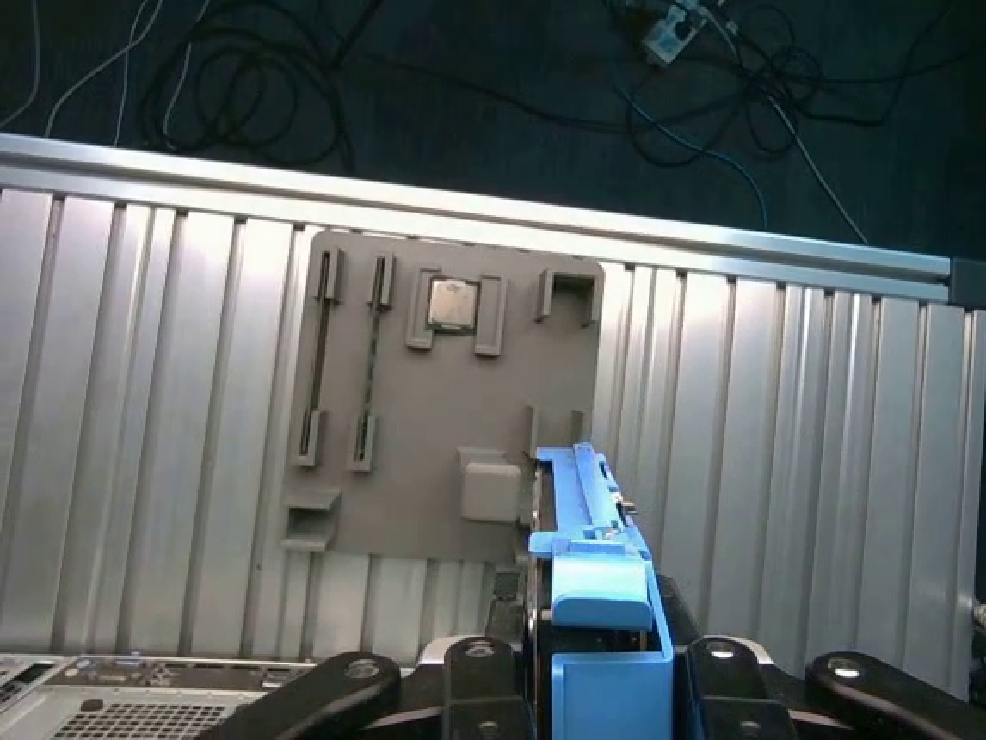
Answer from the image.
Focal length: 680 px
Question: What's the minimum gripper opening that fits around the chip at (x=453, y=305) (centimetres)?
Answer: roughly 3.2 centimetres

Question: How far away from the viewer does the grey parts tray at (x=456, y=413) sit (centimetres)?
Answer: roughly 47.4 centimetres

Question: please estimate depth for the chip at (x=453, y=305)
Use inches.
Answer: roughly 18.6 inches

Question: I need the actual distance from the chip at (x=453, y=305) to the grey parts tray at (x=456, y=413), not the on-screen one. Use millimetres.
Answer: roughly 75 millimetres

